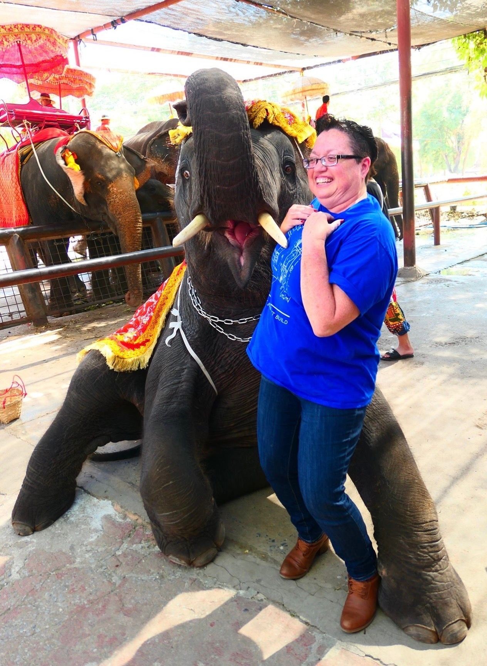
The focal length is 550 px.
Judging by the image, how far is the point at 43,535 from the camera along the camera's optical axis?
2.28m

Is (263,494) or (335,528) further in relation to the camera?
(263,494)

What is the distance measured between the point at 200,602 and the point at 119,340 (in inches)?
44.8

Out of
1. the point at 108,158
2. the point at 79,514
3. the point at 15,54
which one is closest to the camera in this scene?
the point at 79,514

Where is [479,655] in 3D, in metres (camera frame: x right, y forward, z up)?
(0.64, 1.50, -0.87)

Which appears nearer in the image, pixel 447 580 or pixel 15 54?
pixel 447 580

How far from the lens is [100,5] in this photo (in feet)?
23.1

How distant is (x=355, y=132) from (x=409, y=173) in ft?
18.5

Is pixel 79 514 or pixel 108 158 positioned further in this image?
pixel 108 158

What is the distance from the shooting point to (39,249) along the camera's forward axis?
6945mm

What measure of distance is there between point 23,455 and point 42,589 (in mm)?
1186

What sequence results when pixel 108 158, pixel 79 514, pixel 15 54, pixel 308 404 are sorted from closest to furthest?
1. pixel 308 404
2. pixel 79 514
3. pixel 108 158
4. pixel 15 54

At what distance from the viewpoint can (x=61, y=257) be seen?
7070mm

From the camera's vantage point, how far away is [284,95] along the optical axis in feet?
41.2

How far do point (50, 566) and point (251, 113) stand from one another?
1.81m

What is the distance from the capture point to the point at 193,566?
6.50ft

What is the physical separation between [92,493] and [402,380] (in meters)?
2.01

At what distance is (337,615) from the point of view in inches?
66.0

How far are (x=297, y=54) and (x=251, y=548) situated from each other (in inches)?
439

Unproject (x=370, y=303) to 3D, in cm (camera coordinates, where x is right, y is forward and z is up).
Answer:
(30, 133, 7)

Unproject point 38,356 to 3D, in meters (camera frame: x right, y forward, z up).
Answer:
(-1.87, 5.01, -0.21)

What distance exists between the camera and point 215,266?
6.33 feet

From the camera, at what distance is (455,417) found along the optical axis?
114 inches
